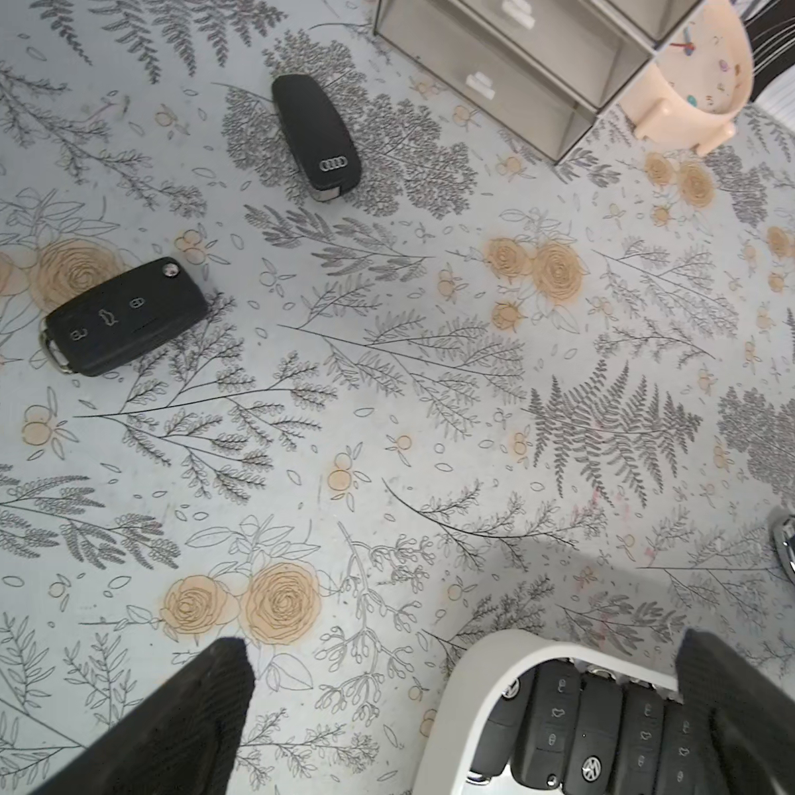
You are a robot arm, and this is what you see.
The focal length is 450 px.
I want a half-size crop that excludes the car key at <597, 727>. Which half do I discard, right or left? Answer: right
From the camera's view, the space between the car key at <597, 727> and the Audi fob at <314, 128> lies on which side of the car key at <597, 727>, left or right? Answer: left
